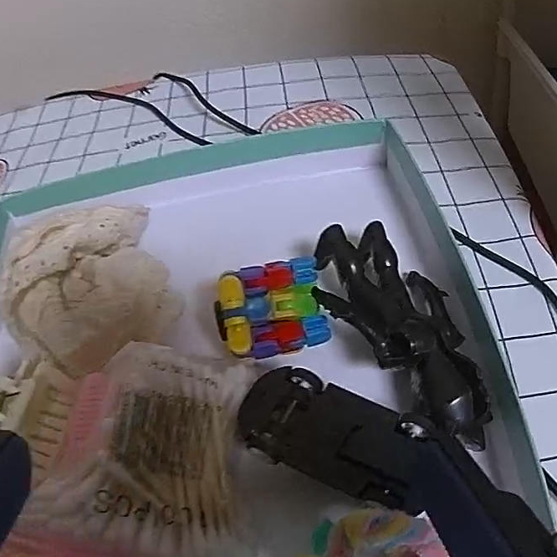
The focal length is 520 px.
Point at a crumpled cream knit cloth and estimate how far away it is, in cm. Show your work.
Pixel: (77, 287)
Opposite edges: (1, 316), (160, 261)
Span in the image = √((160 - 1)² + (316 - 261)²) = 168 px
Real span ≈ 7.8 cm
Distance from the camera = focal length × real span / span in the image = 520 × 7.8 / 168 = 24.1 cm
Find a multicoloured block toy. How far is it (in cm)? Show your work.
Pixel: (273, 308)
Opposite edges: (216, 323), (315, 298)
Span in the image = √((315 - 216)² + (323 - 298)²) = 102 px
Real span ≈ 4.1 cm
Distance from the camera = focal length × real span / span in the image = 520 × 4.1 / 102 = 20.9 cm
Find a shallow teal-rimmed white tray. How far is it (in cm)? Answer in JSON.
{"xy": [411, 178], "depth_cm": 24.2}
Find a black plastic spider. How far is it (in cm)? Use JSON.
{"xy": [411, 320], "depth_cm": 18.9}
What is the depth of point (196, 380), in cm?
17.9
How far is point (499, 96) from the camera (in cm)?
43.6
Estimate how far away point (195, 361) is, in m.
0.185
